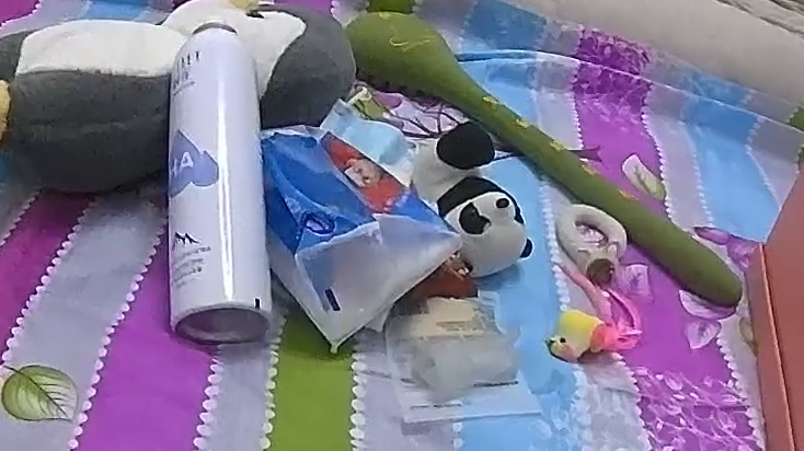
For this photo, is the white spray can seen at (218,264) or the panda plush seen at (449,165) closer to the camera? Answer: the white spray can
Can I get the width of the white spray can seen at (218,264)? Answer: 5.7 centimetres
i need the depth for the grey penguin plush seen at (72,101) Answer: 45.6 centimetres
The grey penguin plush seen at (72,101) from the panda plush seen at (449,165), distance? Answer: 25.3 centimetres
